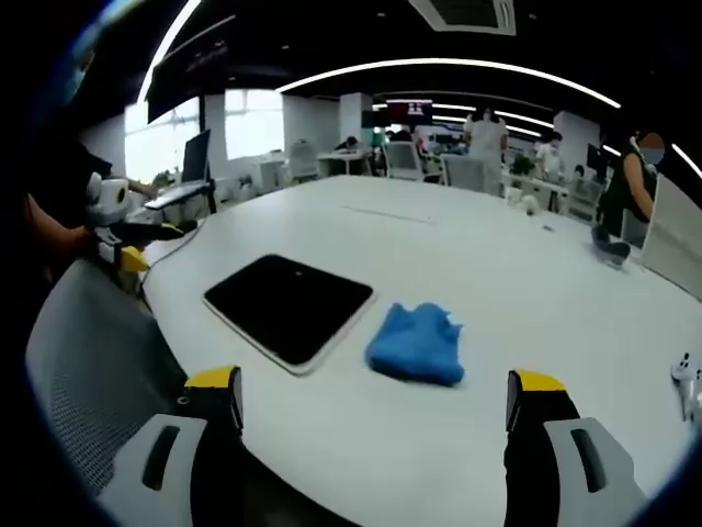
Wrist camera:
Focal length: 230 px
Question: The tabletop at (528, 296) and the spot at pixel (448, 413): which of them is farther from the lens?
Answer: The tabletop at (528, 296)

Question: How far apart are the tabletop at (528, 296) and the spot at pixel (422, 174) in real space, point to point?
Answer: 207.0 cm

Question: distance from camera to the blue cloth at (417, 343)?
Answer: 22.2 cm

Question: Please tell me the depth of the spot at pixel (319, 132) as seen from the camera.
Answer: 597.6 cm

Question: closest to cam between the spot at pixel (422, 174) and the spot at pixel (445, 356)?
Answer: The spot at pixel (445, 356)

